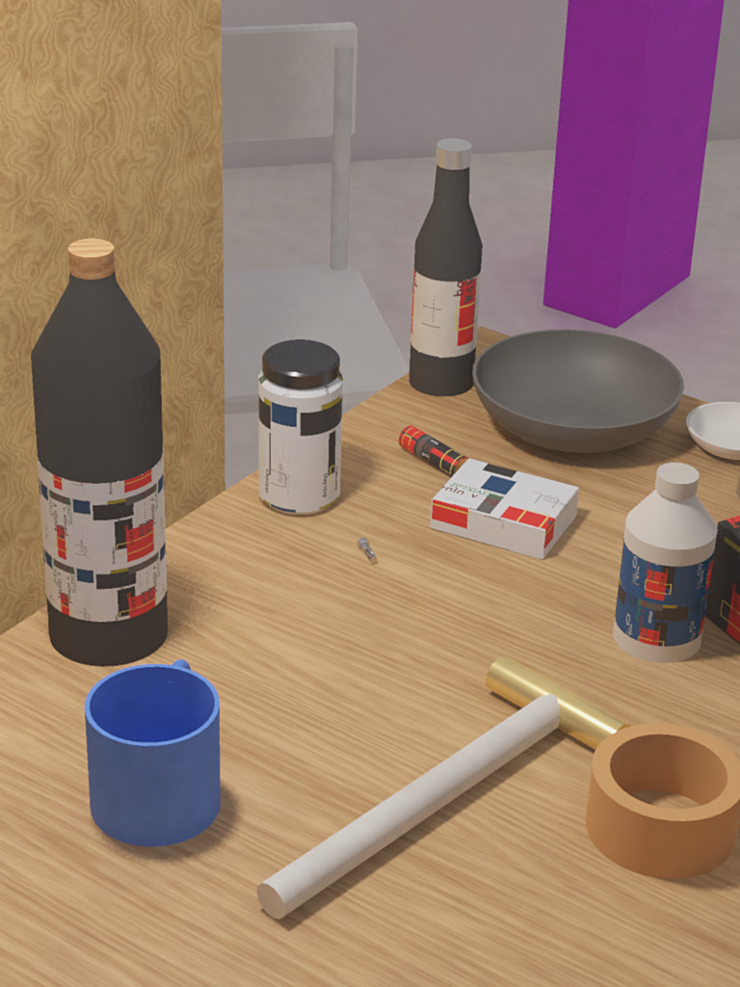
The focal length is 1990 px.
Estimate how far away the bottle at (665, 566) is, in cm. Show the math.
True size ≈ 15.1 cm
Edge pixels: (654, 661), (679, 463)
Size in pixels = √((679 − 654)² + (661 − 463)²) = 200 px
Depth = focal length × true size ÷ size in pixels = 1990 × 15.1 ÷ 200 = 150.2 cm
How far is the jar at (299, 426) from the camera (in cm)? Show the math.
True size ≈ 14.2 cm
Edge pixels: (297, 514), (302, 340)
Size in pixels = √((302 − 297)² + (514 − 340)²) = 174 px
Depth = focal length × true size ÷ size in pixels = 1990 × 14.2 ÷ 174 = 162.4 cm
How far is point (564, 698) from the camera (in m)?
1.385
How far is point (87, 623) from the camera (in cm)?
142.5
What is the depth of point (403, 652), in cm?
147.1
